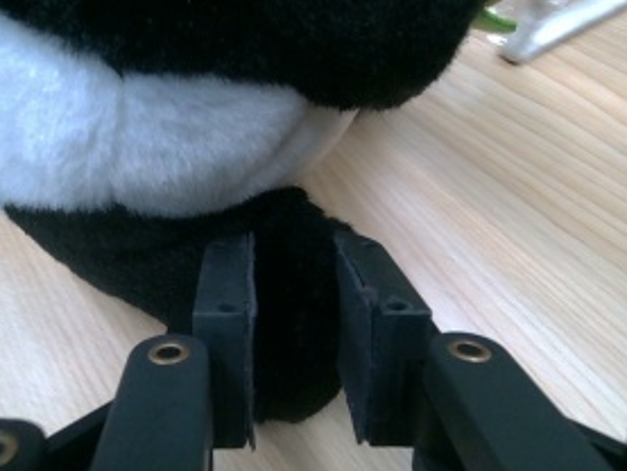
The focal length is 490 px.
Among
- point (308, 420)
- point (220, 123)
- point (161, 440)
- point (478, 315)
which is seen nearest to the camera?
point (161, 440)

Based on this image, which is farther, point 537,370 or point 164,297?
point 537,370

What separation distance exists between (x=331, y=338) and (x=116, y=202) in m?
0.046

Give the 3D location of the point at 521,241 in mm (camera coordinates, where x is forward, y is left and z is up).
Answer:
(160, -63, -2)

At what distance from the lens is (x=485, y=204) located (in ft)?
0.548

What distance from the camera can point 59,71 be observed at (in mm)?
64

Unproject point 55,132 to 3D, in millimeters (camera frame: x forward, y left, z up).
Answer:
(67, 37, 15)

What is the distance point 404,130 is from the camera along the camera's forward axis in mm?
186

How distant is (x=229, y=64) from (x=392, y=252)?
0.097m

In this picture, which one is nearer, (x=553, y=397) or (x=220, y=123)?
(x=220, y=123)

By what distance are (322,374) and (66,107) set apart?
0.211 feet

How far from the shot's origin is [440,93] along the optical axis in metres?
0.199

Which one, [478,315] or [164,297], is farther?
[478,315]

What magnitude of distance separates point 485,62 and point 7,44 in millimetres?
192

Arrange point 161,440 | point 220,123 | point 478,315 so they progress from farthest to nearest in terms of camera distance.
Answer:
point 478,315, point 220,123, point 161,440

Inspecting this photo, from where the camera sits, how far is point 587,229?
0.164 meters

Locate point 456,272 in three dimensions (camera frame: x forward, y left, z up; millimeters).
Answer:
(151, -41, -11)

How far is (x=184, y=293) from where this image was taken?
9.0 cm

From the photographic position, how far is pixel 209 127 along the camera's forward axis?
0.073 meters

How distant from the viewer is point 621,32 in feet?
0.752

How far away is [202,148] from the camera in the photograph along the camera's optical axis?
75 mm

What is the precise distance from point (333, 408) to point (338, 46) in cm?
8.7

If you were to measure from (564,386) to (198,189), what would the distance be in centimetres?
10.9
